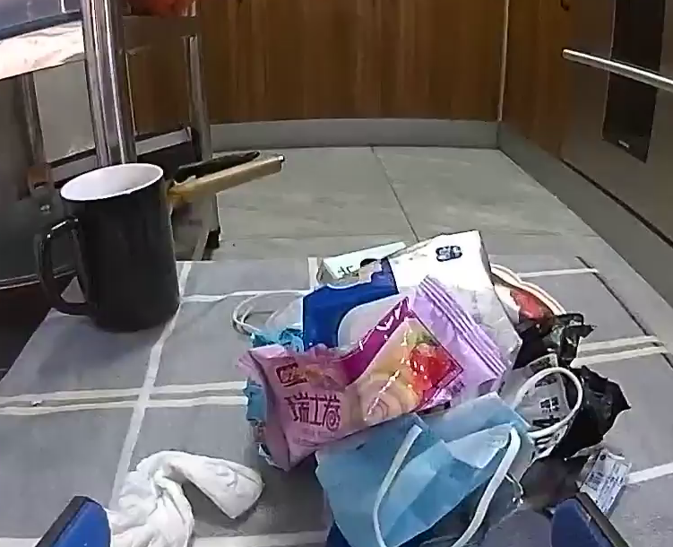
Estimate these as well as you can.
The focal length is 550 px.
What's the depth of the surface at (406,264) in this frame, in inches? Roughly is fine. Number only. 11
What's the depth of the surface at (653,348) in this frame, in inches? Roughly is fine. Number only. 15
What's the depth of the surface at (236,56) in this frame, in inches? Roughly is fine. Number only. 64
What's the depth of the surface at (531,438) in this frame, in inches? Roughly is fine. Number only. 9
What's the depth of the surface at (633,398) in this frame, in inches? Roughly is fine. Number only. 13
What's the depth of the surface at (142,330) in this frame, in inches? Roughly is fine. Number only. 16
